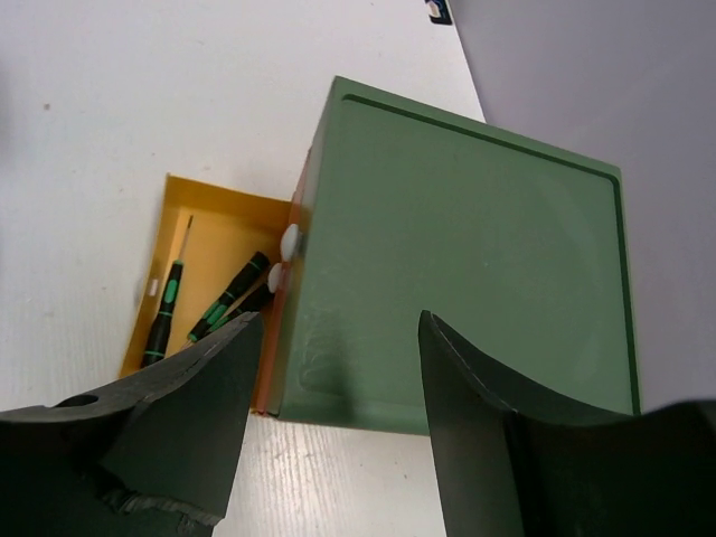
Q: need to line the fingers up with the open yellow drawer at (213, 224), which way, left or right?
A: Left.
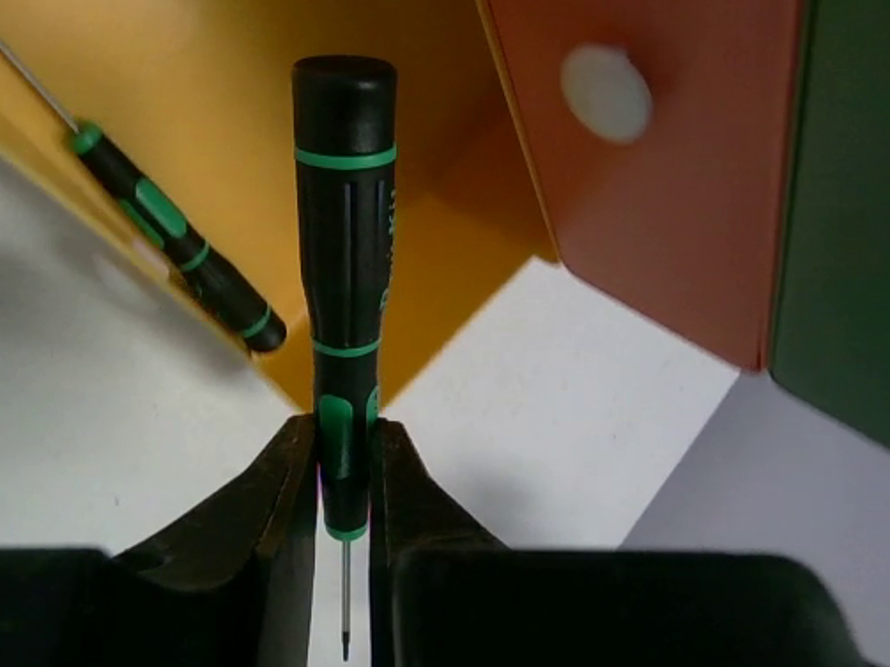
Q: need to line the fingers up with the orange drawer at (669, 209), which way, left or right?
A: Right.
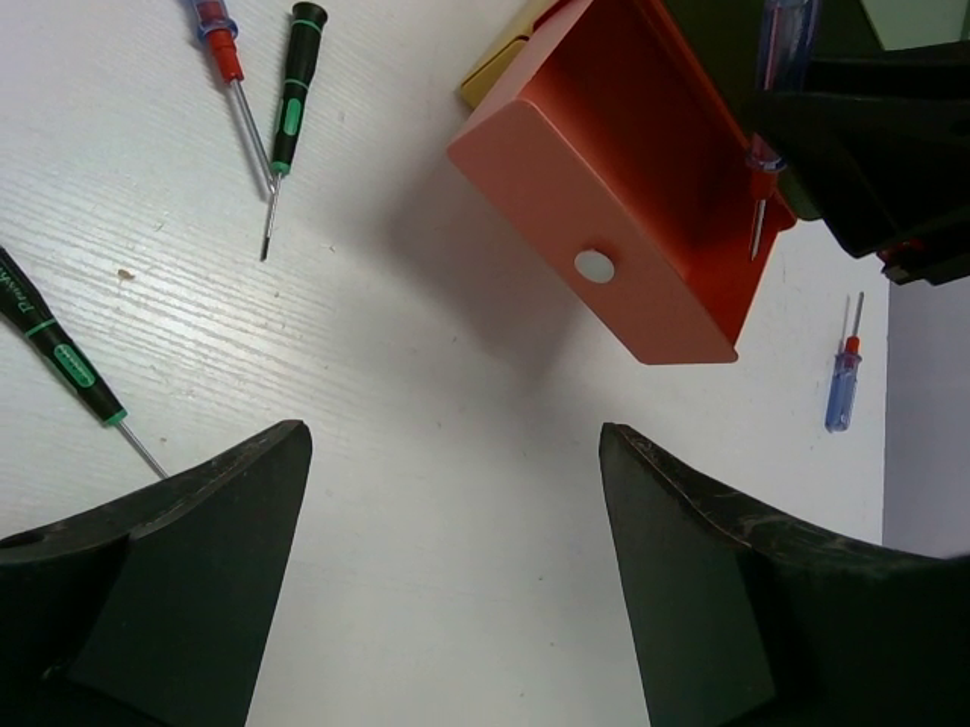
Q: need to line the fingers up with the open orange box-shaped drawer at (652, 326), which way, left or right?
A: Right.
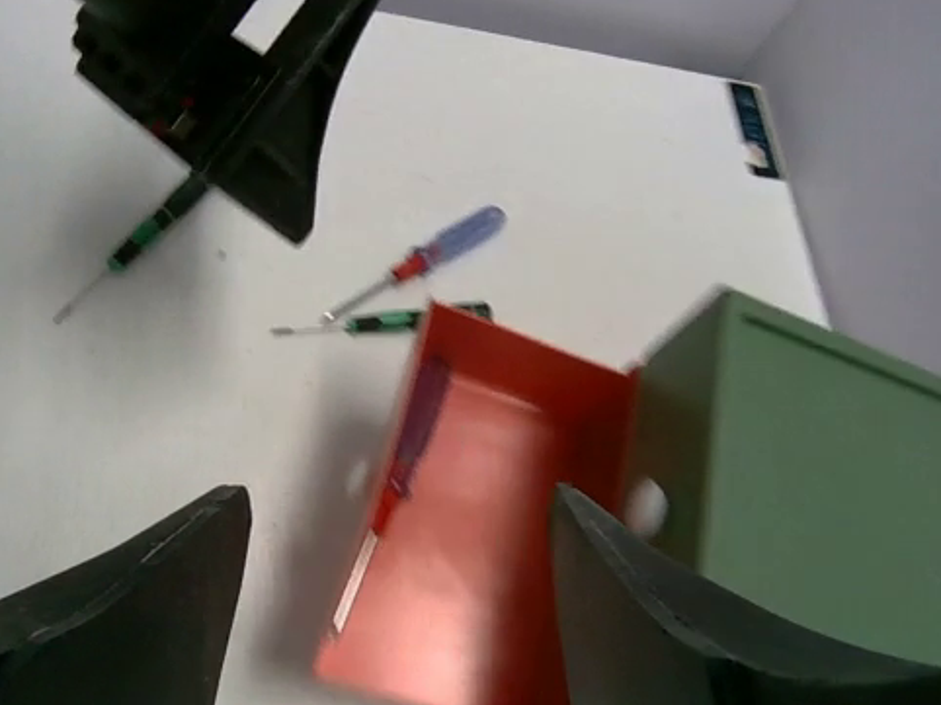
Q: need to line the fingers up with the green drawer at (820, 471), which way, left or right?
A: Right.
